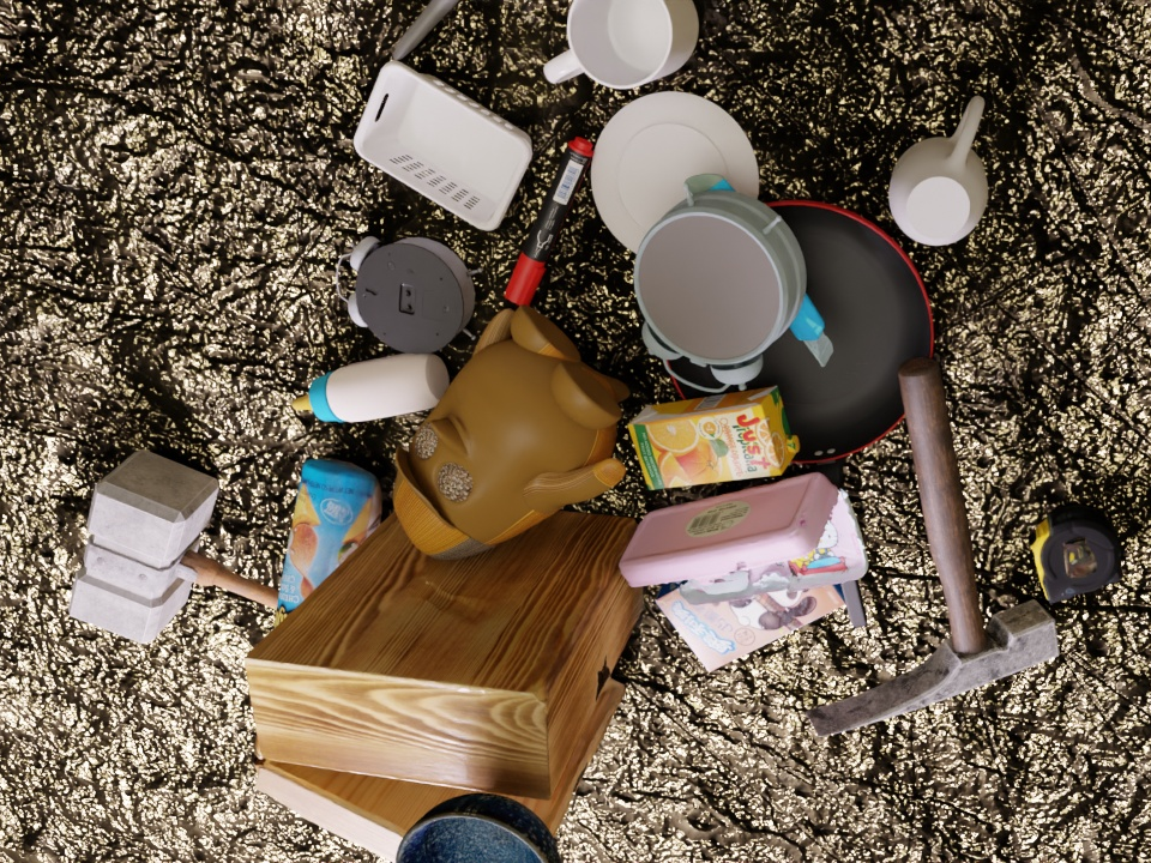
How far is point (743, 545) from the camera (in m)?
0.844
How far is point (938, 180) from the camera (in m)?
0.746
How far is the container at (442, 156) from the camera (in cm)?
86.0
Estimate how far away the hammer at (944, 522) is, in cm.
87.1
